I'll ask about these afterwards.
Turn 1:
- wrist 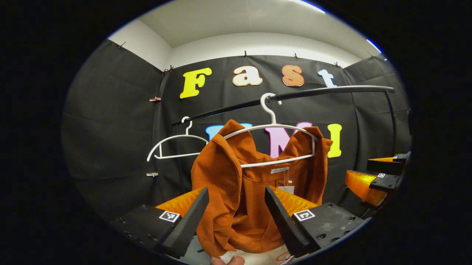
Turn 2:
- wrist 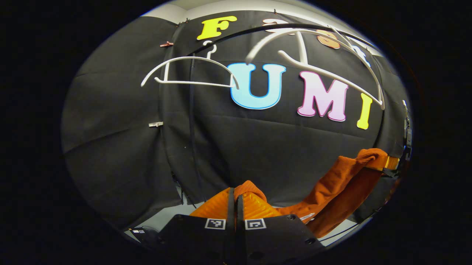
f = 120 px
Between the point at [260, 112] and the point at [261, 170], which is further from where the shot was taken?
point at [261, 170]

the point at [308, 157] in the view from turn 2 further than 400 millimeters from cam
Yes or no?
Yes

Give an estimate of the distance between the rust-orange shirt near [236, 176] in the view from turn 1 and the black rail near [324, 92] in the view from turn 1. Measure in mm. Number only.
287

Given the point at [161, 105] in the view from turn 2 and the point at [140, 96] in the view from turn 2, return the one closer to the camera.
point at [140, 96] in the view from turn 2

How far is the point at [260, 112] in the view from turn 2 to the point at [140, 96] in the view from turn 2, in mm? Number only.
759

